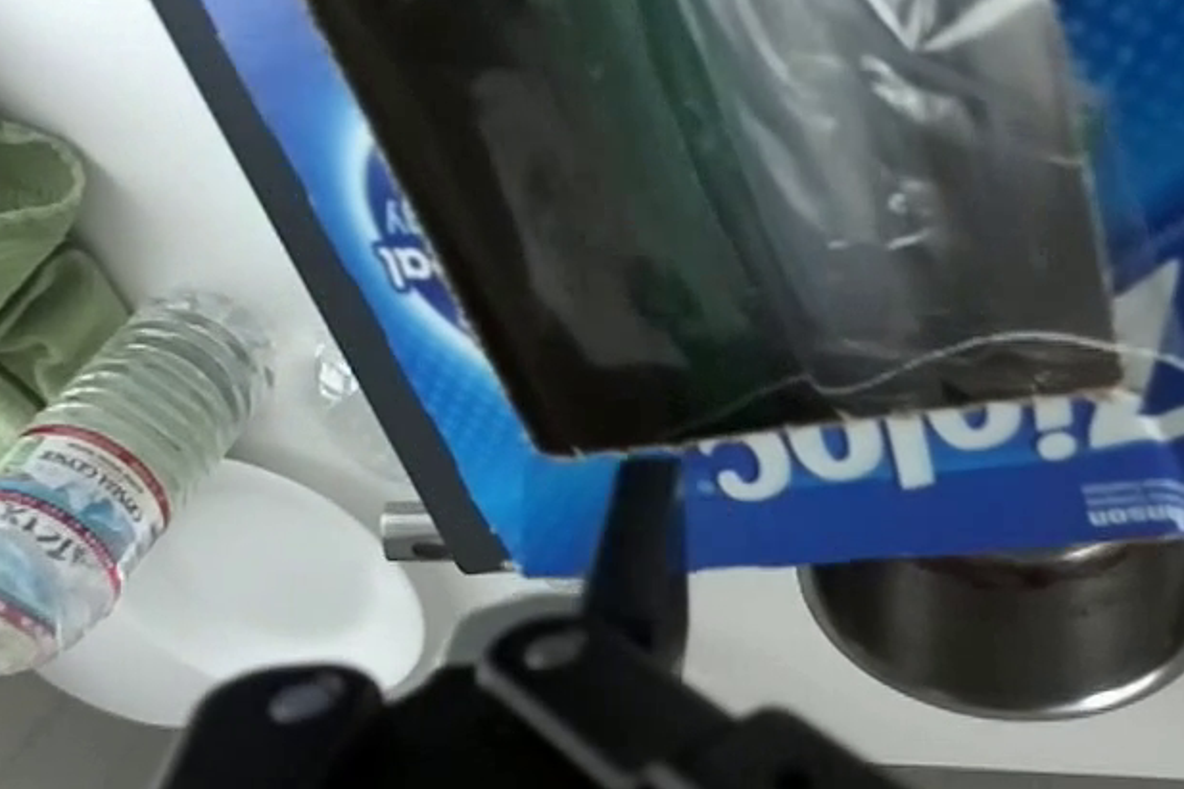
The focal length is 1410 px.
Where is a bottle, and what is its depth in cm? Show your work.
Pixel: (43, 540)
Edges: (10, 447), (134, 561)
Span in pixels = √((134 − 10)² + (561 − 447)²) = 168 px
Physical span ≈ 5.9 cm
Distance from the camera = focal length × physical span / span in pixels = 1410 × 5.9 / 168 = 49.5 cm
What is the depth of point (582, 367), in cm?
21.0
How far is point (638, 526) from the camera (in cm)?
13.7
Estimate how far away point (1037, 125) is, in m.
0.17
